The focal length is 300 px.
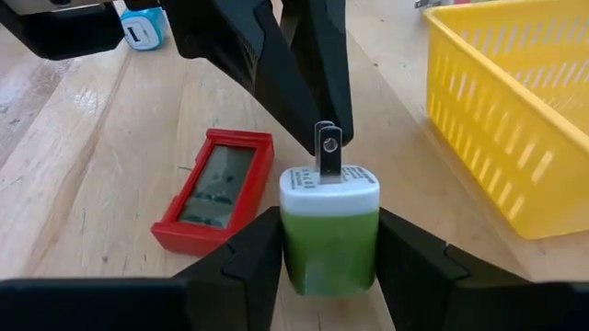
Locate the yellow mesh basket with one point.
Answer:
(515, 110)

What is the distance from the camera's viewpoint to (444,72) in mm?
142

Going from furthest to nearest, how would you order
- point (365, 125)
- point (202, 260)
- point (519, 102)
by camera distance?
point (365, 125), point (519, 102), point (202, 260)

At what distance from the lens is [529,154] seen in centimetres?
10.2

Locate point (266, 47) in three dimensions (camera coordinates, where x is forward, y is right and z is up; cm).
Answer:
(9.6, -1.0, 3.8)

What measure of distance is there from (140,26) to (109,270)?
0.203m

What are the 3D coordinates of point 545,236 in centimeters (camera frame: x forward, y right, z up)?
(11.8, 10.0, -2.8)

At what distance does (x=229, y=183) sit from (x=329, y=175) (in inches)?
2.35

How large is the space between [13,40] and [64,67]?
95 millimetres

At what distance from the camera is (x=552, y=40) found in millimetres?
153

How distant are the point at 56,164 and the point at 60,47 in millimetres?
72

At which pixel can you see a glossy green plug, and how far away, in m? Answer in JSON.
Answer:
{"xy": [329, 233], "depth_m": 0.085}

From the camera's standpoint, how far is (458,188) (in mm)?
141

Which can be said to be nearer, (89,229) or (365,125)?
(89,229)

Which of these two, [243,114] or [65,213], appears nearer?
[65,213]

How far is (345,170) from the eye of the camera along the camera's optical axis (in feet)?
0.312

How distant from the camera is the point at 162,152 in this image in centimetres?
16.5

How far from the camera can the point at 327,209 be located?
8.2cm

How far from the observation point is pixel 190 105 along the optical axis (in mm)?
197
